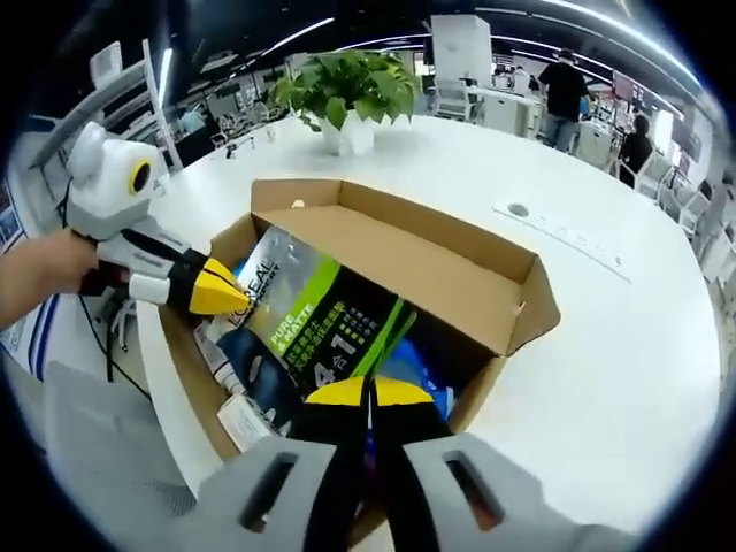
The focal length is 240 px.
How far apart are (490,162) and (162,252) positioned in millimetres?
638

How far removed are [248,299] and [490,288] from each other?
0.210m

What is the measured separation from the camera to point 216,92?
391.8cm

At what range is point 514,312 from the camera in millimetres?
171

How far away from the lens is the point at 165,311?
182 mm

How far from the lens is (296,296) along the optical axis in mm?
163

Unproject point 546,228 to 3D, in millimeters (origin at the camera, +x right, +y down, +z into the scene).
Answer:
(292, -72, 316)

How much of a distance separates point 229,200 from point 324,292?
534 millimetres

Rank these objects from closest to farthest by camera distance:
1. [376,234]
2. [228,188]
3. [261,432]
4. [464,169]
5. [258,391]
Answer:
[261,432]
[258,391]
[376,234]
[464,169]
[228,188]

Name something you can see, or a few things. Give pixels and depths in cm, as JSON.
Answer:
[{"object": "silver-green pouch", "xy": [308, 326], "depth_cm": 15.0}]

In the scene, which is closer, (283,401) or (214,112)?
(283,401)

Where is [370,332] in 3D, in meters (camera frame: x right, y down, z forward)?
(0.001, 0.035, 0.135)

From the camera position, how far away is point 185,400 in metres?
0.192

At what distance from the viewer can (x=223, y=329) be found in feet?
0.579

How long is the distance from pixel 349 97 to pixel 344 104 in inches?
1.44

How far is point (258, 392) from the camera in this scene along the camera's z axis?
0.486 ft

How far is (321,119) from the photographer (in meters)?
0.515

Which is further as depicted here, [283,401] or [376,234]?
[376,234]
